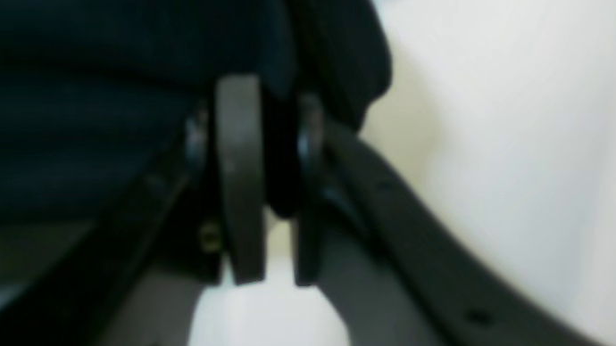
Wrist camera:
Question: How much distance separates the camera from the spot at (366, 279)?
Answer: 7.6 cm.

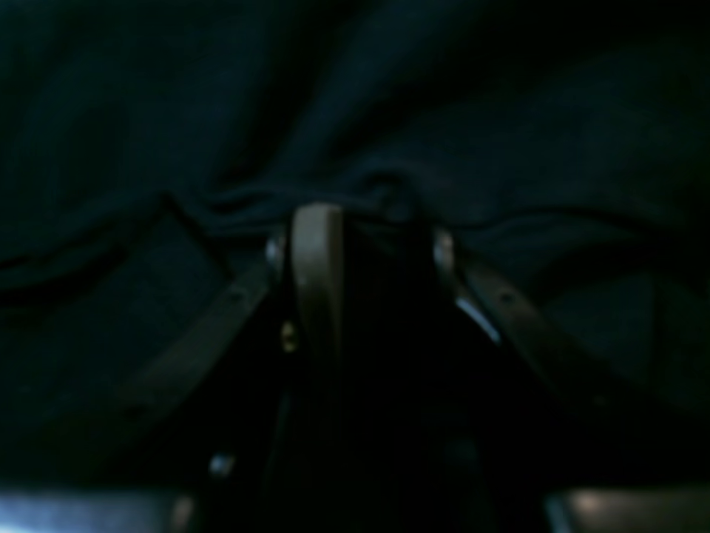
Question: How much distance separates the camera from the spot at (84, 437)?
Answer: 5.3 cm.

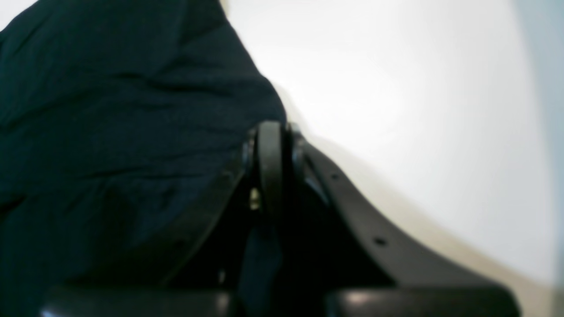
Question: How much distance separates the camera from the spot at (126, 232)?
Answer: 13.5 cm.

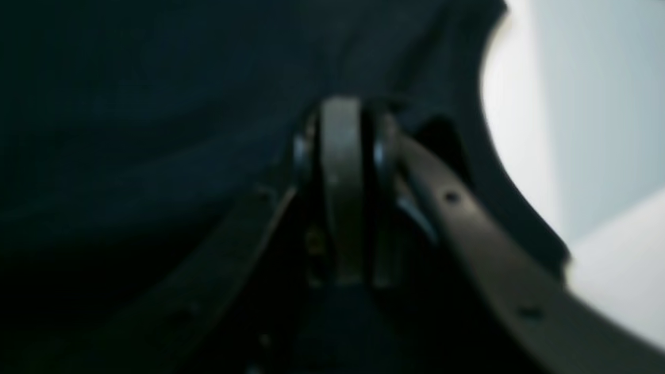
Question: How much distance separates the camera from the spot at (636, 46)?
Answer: 28.4 cm.

